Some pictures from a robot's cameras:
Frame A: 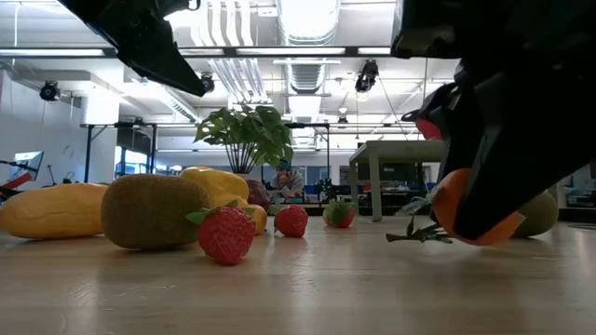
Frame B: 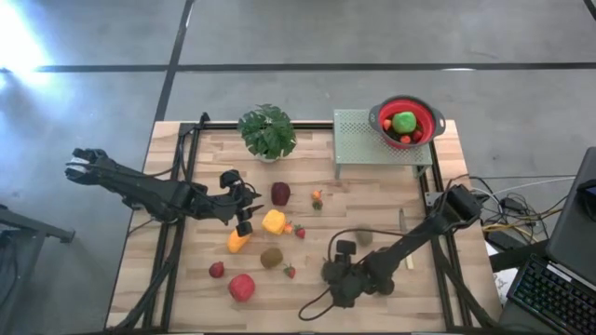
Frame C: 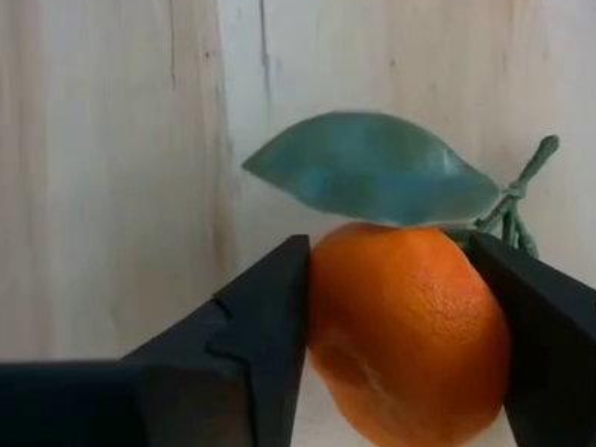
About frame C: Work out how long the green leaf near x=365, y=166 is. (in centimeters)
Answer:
5.1cm
